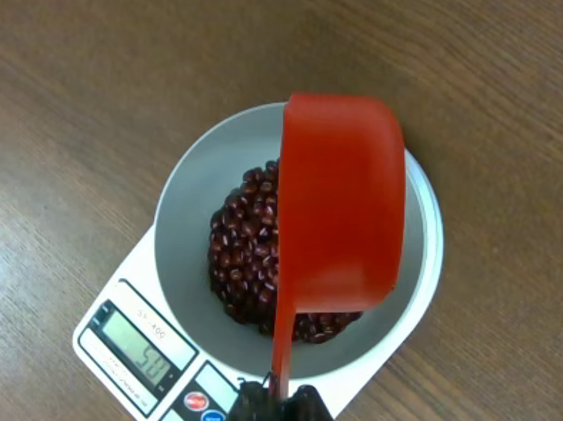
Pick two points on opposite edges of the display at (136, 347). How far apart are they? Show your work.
Actual size: about 4.9 cm
Edge pixels: (109, 319), (163, 376)
Size in pixels = sqrt((163 - 109)^2 + (376 - 319)^2) = 79 px
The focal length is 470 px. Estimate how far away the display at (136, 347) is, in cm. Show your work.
Distance = focal length * actual size / size in pixels = 470 * 4.9 / 79 = 29.2 cm
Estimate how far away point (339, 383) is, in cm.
24.7
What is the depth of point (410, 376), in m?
0.26
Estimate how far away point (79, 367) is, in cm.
30.8
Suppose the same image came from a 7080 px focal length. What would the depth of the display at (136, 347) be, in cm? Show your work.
Distance = focal length * actual size / size in pixels = 7080 * 4.9 / 79 = 439.1 cm
